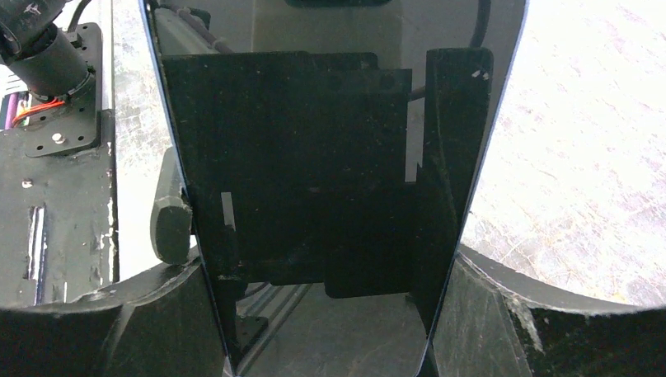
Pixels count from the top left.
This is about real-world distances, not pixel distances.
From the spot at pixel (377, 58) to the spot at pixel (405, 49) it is 0.6cm.
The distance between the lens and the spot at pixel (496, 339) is 7.6cm.
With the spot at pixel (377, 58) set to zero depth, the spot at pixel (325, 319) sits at 3.6cm.
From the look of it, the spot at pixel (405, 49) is 7.1cm from the camera.
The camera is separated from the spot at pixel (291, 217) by 8.7cm.
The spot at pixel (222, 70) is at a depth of 7.0cm.
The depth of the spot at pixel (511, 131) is 37.8cm.
